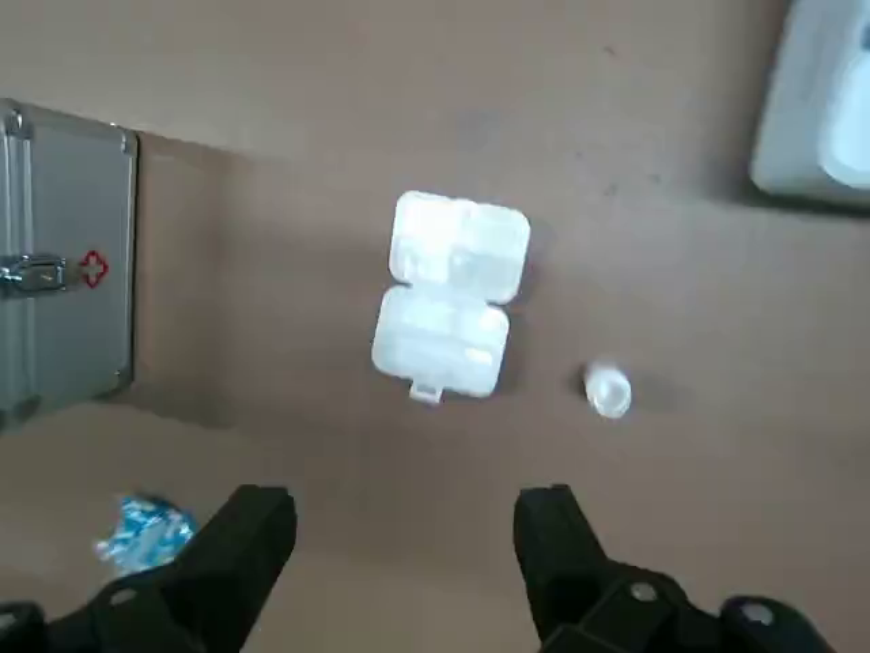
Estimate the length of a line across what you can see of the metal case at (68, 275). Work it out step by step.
Physical size ~ 24.0 cm
Endpoints: (68, 116), (68, 404)
Apparent size = 404 - 116 = 288 px
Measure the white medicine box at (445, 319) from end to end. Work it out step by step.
Physical size ~ 16.6 cm
Endpoints: (432, 401), (466, 200)
Apparent size = sqrt((466 - 432)**2 + (401 - 200)**2) = 204 px
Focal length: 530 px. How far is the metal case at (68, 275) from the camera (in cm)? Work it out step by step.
Depth = focal length * physical size / apparent size = 530 * 24.0 / 288 = 44.2 cm
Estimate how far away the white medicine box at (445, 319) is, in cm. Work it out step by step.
Depth = focal length * physical size / apparent size = 530 * 16.6 / 204 = 43.1 cm
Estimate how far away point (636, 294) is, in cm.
42.6
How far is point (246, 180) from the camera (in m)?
0.471
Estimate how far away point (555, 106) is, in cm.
41.1
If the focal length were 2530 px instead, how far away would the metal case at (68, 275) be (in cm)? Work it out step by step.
Depth = focal length * physical size / apparent size = 2530 * 24.0 / 288 = 210.8 cm
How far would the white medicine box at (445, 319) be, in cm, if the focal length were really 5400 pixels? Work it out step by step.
Depth = focal length * physical size / apparent size = 5400 * 16.6 / 204 = 439.4 cm
